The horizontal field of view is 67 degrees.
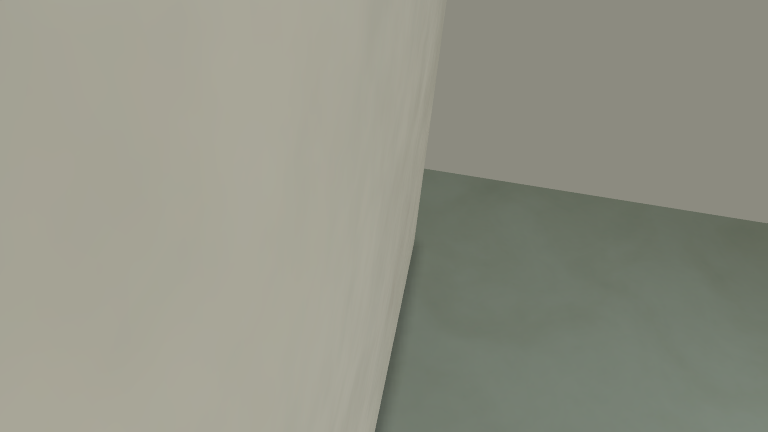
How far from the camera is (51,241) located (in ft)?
0.339

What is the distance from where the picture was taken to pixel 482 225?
77.00 inches

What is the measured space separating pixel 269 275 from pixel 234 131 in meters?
0.084

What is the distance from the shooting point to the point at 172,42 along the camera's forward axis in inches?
5.26

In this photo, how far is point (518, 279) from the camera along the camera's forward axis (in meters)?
1.781

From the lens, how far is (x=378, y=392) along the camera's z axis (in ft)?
4.128

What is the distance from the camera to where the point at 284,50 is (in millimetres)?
216

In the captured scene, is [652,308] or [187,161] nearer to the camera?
[187,161]

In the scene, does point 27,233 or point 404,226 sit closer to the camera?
point 27,233

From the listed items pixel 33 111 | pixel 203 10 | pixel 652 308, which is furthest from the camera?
pixel 652 308

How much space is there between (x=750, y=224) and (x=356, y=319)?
6.423 feet

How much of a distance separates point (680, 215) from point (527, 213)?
21.83 inches

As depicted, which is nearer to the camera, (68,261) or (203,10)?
(68,261)

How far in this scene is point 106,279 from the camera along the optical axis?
0.123 meters

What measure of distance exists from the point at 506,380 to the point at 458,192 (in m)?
0.766

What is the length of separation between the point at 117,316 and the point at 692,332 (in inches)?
72.16

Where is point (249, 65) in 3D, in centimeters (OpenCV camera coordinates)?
(-4.3, -4.8, 18.4)

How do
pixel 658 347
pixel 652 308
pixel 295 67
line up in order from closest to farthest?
pixel 295 67
pixel 658 347
pixel 652 308

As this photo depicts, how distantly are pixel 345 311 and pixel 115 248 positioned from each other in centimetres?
39.1

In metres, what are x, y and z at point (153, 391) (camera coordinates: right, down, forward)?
(-0.061, 0.047, 0.154)

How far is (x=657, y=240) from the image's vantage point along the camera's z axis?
1954 millimetres

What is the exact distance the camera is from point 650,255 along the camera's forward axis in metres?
1.897

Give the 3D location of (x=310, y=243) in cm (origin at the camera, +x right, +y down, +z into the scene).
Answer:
(-4.0, 1.5, 31.8)
